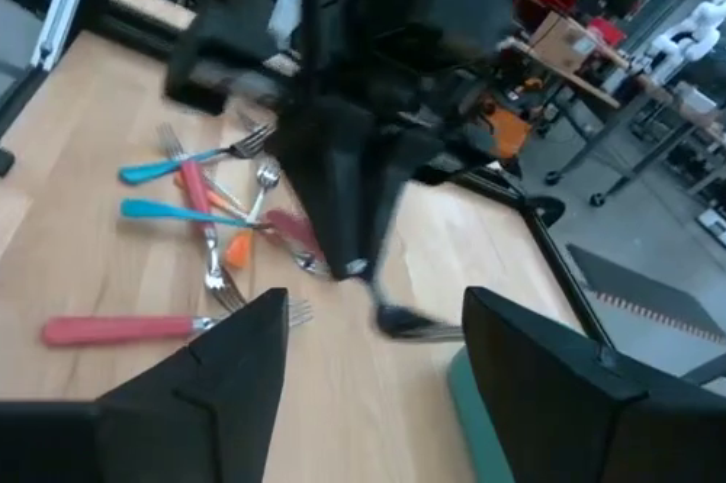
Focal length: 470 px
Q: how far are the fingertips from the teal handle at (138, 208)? 13.1 in
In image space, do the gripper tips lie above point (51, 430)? yes
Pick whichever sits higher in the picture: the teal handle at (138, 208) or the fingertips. the teal handle at (138, 208)
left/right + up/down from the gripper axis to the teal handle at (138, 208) 6.8 in left, 2.8 in down
